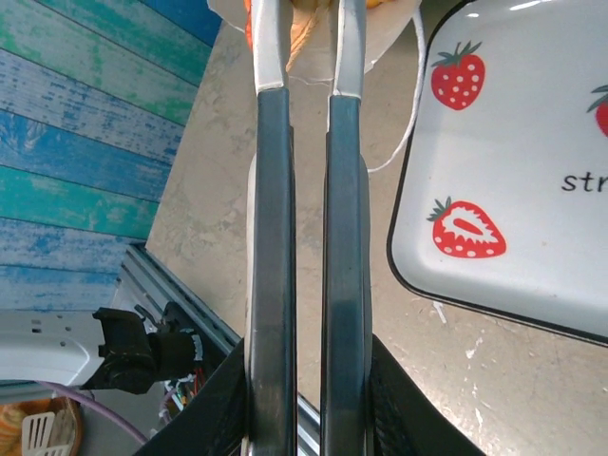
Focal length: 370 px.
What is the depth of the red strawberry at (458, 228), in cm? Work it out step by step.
Actual span ≈ 5.7 cm
Edges: (433, 222), (504, 240)
Span in the image = √((504 − 433)² + (240 − 222)²) = 73 px
Distance from the camera = focal length × actual span ÷ span in the image = 370 × 5.7 ÷ 73 = 28.9 cm
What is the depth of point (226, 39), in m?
0.627
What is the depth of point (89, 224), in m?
0.675
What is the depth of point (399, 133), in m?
0.365
